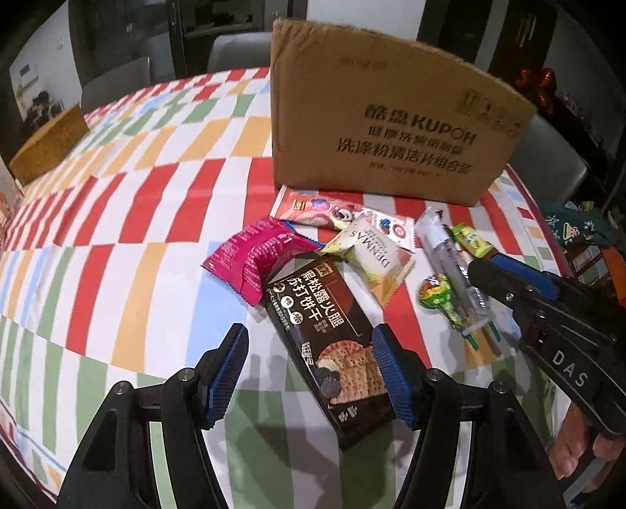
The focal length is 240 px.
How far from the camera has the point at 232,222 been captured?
7.82 inches

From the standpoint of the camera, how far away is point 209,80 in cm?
41.9

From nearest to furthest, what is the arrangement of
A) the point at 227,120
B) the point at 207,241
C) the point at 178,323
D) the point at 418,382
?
the point at 418,382, the point at 178,323, the point at 207,241, the point at 227,120

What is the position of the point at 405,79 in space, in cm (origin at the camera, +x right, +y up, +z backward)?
(6.5, 12.8, -11.8)

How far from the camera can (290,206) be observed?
0.197 metres

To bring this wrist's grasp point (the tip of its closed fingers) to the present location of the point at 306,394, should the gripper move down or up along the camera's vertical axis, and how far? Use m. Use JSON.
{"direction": "down", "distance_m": 0.046}

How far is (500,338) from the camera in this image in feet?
0.525

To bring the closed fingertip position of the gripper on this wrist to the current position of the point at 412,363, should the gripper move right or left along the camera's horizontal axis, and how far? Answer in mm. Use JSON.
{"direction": "right", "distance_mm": 40}

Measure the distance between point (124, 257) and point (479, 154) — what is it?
343 millimetres

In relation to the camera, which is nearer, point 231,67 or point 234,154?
point 234,154

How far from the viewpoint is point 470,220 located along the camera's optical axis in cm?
22.7

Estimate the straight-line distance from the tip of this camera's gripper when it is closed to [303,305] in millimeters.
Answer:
23

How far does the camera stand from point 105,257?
0.560 feet

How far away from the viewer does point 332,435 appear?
12.4 cm

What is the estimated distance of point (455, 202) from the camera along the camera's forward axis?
0.229 m

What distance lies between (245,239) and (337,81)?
12.5 centimetres

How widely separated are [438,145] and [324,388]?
0.674 feet

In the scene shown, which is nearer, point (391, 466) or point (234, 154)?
point (391, 466)

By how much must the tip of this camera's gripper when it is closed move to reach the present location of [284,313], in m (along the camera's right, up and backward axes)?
(-0.016, 0.005, -0.016)

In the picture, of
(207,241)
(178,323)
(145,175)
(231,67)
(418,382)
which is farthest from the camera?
(231,67)

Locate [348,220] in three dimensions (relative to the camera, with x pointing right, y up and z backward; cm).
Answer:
(3.1, 3.8, -19.3)

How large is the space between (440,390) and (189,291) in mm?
170

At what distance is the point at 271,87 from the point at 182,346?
191 millimetres

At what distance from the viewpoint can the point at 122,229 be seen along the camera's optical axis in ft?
0.616

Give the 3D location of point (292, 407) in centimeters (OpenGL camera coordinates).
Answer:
(-1.1, -8.8, -13.2)

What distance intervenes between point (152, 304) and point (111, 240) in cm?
9.8
